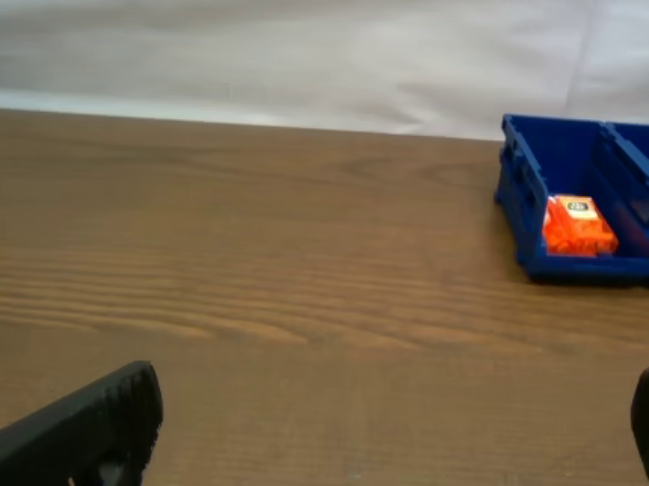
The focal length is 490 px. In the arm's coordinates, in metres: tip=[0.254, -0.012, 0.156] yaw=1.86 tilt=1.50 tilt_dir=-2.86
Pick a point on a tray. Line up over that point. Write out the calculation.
Tray: at (639, 269)
Spot straight below the gripper: below the picture
Gap right in the picture ≈ 0.183 m
Gap up in the picture ≈ 0.236 m
Picture right, in the arm's axes = (cos(yaw), sin(yaw)) = (cos(1.86), sin(1.86)) = (-0.285, 0.958)
Picture up, in the arm's axes = (-sin(yaw), cos(yaw)) = (-0.958, -0.285)
Move = gap right × picture right + gap up × picture up = 0.183 × (-0.285, 0.958) + 0.236 × (-0.958, -0.285) = (-0.278, 0.108) m
Target = tip + move = (0.254, -0.012) + (-0.278, 0.108) = (-0.024, 0.096) m
Distance to move = √((-0.278)² + 0.108²) = 0.298 m
Lined up already (within 0.02 m)? 0.298 ≥ 0.02, so no
